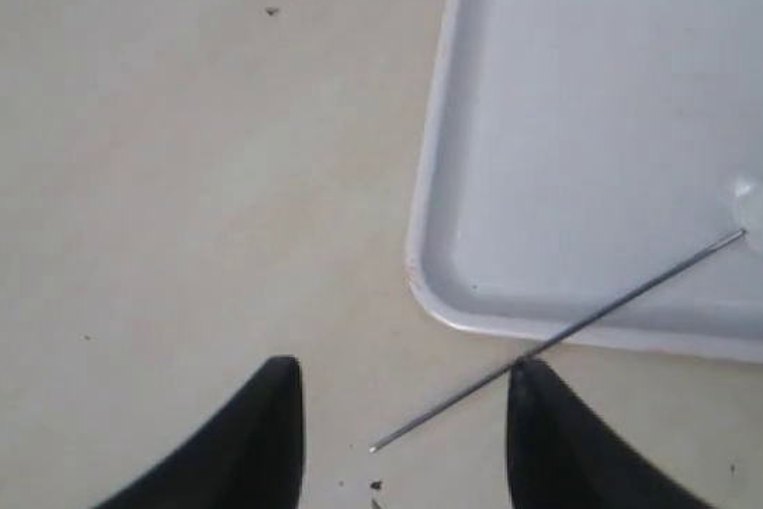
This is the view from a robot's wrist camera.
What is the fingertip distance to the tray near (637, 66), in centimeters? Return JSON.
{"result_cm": 20.5}
